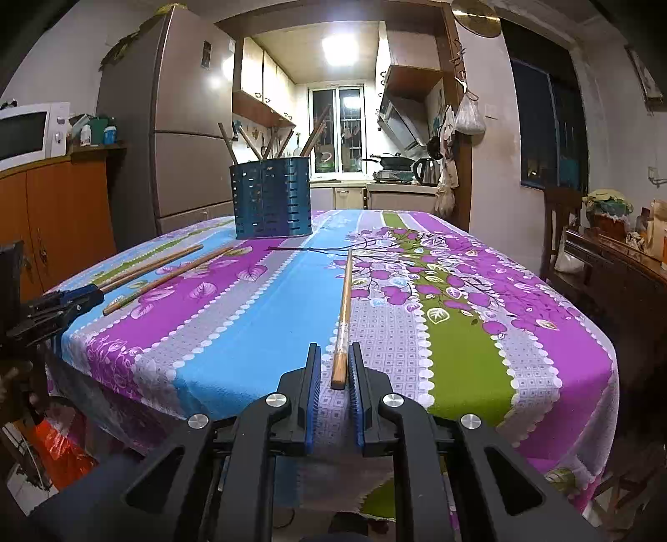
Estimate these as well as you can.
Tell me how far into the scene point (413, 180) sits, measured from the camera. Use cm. roughly 179.4 centimeters
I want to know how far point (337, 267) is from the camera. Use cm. roughly 27.6 centimeters
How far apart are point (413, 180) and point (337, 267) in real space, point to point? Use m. roughly 1.814 meters
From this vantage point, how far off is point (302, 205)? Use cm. roughly 42.9 centimeters
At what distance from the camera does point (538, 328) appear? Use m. roughly 0.140 meters
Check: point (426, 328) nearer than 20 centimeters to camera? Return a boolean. true
